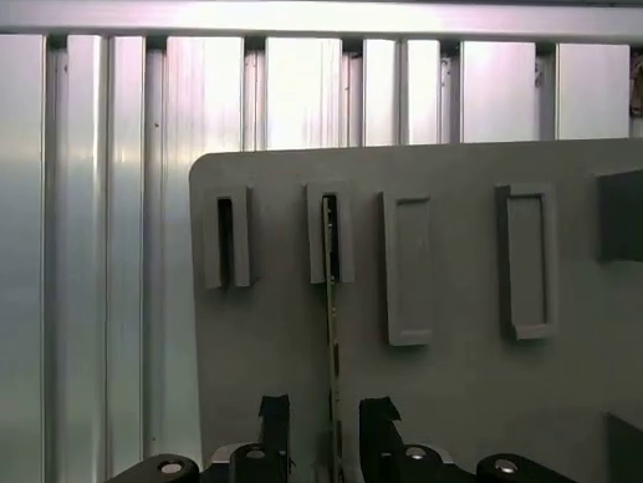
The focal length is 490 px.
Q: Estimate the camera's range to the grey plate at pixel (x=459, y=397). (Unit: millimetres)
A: Its depth is about 198 mm.
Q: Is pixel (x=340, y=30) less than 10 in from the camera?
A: yes
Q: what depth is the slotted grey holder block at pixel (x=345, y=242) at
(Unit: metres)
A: It's roughly 0.173 m from the lens.
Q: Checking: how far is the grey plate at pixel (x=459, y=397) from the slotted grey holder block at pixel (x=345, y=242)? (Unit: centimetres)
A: They're about 8.0 cm apart.
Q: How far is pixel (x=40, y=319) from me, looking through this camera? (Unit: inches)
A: Pixel (x=40, y=319) sits about 7.6 in away.
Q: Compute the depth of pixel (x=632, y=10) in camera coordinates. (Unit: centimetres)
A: That's 20.6 cm.
